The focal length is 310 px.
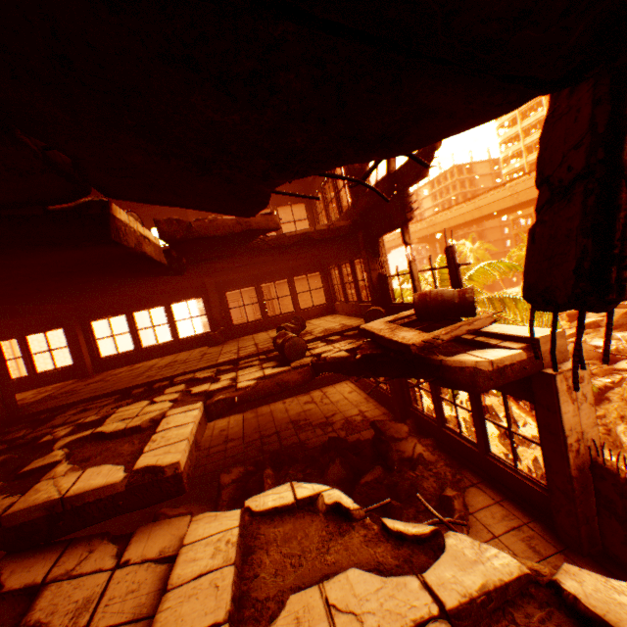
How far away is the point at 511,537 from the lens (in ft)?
15.8

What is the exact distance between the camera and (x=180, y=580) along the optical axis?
2402 mm

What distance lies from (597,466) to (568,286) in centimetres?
416

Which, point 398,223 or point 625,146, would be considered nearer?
point 625,146

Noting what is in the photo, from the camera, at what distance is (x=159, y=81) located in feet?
4.27

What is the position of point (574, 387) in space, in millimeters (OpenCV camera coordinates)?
(1156, 327, 1388)

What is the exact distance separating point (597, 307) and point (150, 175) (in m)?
2.94

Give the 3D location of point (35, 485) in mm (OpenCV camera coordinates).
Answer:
(-3000, 1857, 3387)

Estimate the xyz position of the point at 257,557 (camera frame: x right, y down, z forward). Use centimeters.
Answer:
(-47, 203, 260)

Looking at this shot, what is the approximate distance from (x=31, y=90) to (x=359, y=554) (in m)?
3.34

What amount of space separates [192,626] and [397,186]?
284 inches

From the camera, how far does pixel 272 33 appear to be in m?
1.08

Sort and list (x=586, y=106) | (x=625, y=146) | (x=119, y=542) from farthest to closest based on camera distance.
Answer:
(x=119, y=542) > (x=586, y=106) > (x=625, y=146)

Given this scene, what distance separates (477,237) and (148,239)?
273ft

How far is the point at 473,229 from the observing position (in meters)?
73.8

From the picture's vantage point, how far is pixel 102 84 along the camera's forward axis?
4.45 feet

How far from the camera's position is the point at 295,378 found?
614 centimetres

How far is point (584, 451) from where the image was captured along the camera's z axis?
4.23 metres

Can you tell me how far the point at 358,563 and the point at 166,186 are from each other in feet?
10.7

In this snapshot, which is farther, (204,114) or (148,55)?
(204,114)

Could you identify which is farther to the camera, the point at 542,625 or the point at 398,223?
the point at 398,223

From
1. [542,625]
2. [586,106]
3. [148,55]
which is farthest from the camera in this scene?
[542,625]

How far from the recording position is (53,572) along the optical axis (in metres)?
2.73
